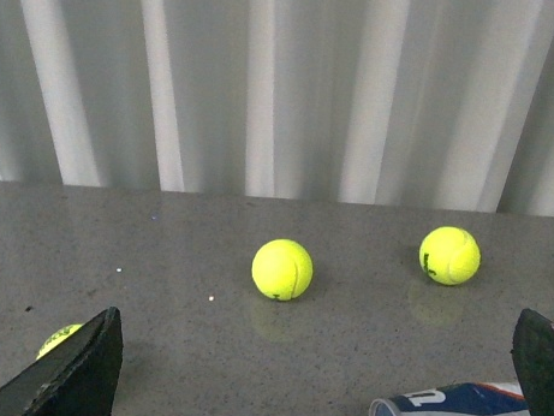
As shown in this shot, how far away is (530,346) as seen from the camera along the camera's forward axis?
3.68 inches

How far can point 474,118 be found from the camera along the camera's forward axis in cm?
68.3

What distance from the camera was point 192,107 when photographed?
68.4cm

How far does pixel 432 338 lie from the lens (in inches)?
19.43

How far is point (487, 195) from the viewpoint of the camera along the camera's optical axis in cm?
73.0

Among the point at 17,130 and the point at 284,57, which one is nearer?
the point at 284,57

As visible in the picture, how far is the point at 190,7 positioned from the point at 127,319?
39.6 centimetres

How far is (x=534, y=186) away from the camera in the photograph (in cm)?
74.2

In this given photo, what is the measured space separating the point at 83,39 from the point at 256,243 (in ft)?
1.180

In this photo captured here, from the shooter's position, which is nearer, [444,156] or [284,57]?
[284,57]

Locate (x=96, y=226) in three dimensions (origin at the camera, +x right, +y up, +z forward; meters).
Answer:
(-0.248, -0.026, 0.655)

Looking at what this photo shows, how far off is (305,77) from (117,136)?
302mm

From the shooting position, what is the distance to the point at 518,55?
2.042ft

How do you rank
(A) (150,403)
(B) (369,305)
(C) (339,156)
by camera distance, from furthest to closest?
(C) (339,156) → (B) (369,305) → (A) (150,403)

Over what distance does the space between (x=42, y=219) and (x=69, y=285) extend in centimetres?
17.2

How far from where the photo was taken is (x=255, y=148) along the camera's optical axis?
0.712 m

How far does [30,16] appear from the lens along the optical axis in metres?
0.624

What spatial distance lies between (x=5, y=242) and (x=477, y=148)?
66.0 centimetres

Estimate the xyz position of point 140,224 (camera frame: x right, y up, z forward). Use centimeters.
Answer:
(-19.1, -2.3, 66.6)

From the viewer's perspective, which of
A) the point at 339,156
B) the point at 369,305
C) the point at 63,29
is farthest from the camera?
the point at 339,156

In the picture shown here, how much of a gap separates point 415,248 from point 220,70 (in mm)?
361

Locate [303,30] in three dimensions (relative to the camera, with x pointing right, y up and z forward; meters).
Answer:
(0.034, 0.229, 0.630)

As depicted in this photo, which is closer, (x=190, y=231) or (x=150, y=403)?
(x=150, y=403)
